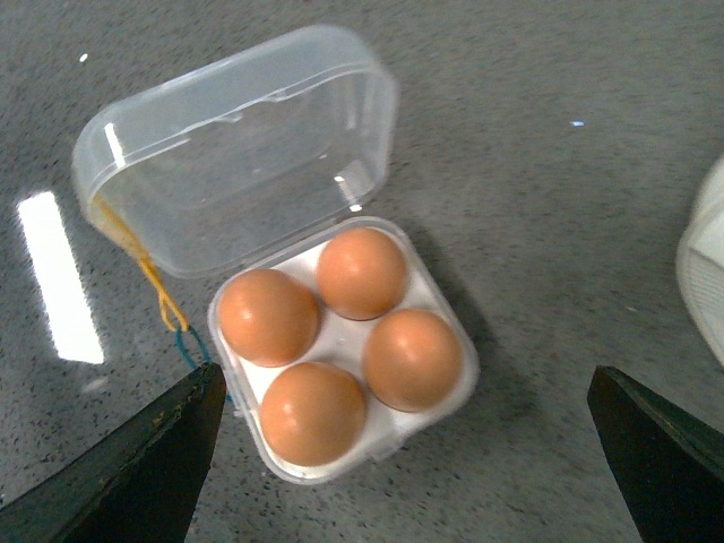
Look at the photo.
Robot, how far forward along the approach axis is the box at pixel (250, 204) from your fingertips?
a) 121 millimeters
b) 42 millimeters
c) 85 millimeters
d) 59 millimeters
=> a
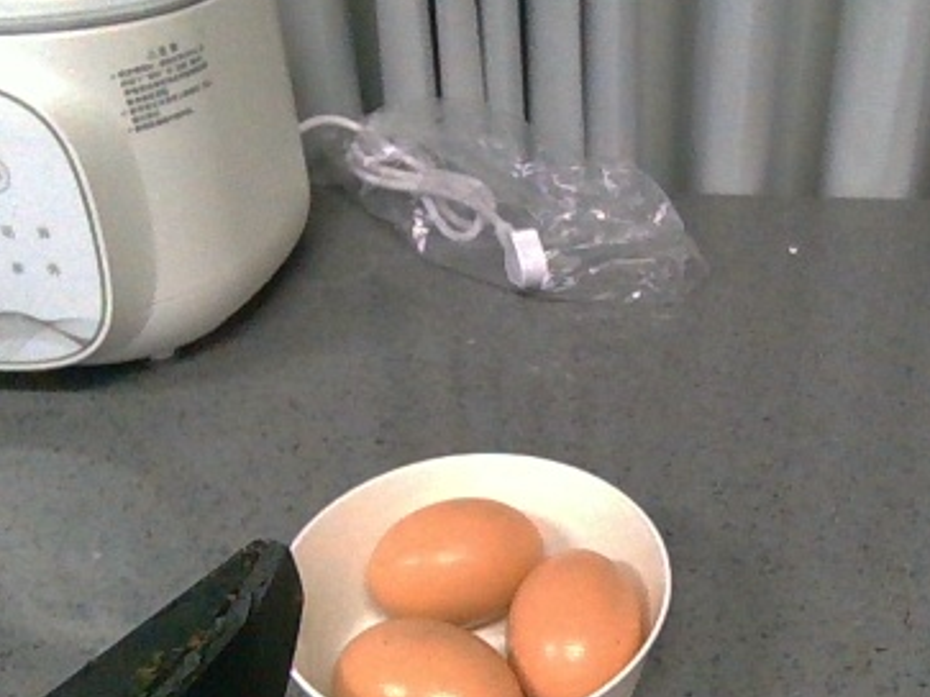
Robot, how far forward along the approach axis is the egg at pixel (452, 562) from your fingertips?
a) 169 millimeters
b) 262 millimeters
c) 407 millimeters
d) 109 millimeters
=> a
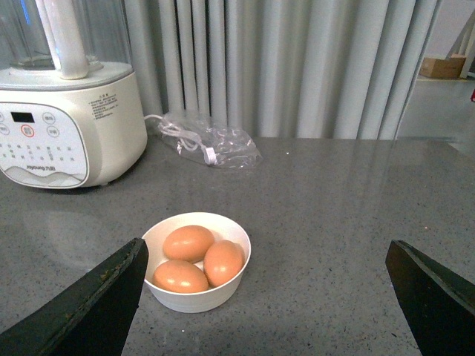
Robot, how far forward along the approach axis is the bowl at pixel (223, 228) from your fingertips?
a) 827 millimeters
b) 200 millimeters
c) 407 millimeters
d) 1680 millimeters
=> b
